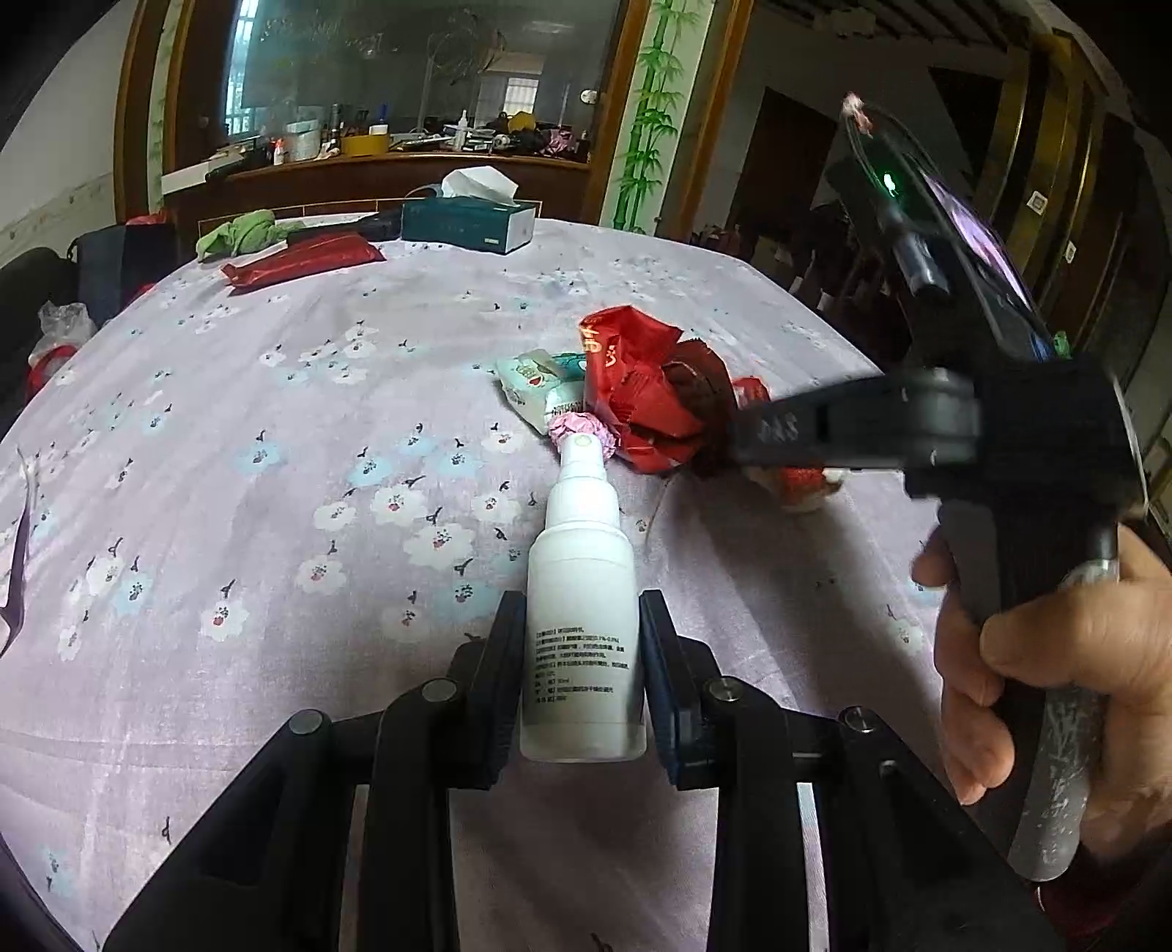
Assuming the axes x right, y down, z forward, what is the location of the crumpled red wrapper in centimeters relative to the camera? (2.2, -5.4, 20.8)
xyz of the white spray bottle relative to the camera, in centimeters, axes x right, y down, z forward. (0.0, 1.4, 11.5)
